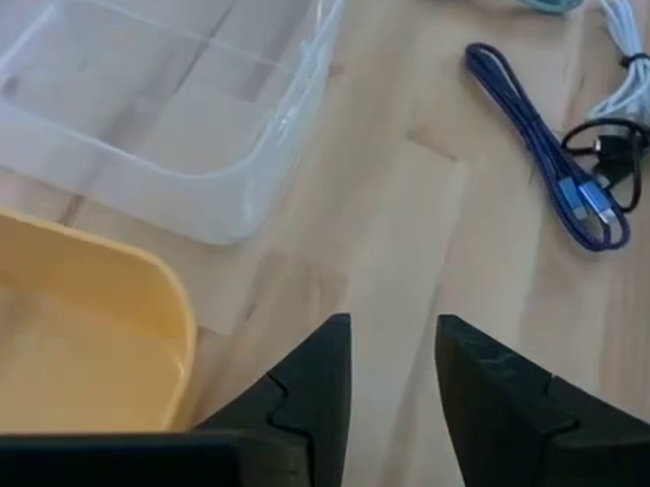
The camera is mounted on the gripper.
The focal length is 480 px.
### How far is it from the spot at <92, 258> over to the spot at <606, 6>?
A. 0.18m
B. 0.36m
B. 0.36m

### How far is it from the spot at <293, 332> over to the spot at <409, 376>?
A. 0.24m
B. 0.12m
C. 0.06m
C. 0.06m

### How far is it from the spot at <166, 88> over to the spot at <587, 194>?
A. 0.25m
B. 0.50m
A. 0.25m

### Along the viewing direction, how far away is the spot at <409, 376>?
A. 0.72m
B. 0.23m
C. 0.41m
B. 0.23m

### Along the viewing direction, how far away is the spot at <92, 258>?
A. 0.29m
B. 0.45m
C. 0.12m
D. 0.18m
D. 0.18m

